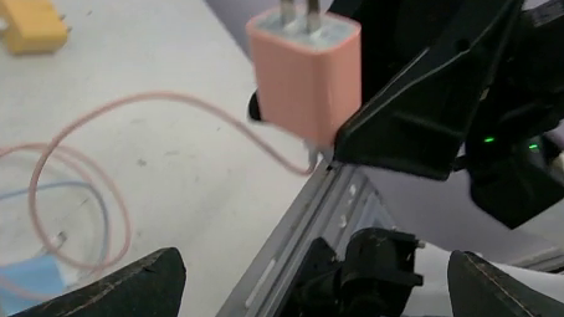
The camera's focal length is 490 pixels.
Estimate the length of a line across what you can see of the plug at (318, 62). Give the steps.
Real size: about 4.1 cm
Endpoints: (254, 62), (360, 62)
Apparent size = 360 - 254 = 106 px
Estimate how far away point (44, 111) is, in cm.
41.1
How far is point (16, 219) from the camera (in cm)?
36.0
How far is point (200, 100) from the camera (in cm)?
57.3
